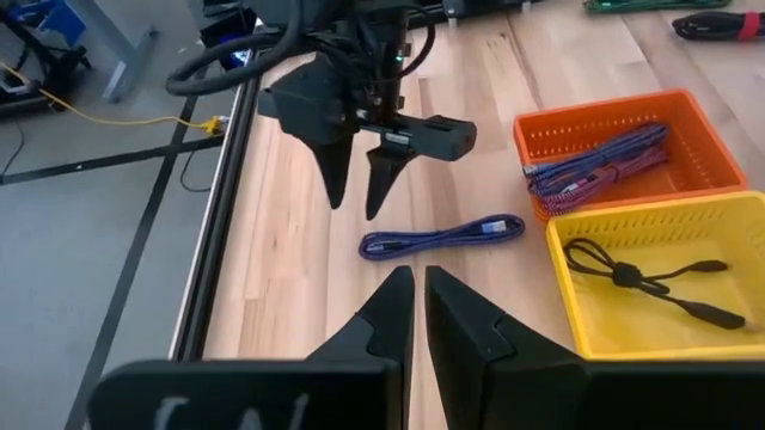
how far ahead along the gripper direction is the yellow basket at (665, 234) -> About 0.201 m.
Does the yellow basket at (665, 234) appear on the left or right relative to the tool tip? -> Right.
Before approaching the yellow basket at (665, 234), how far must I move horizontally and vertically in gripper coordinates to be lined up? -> Right: 0.223 m, down: 0.067 m.
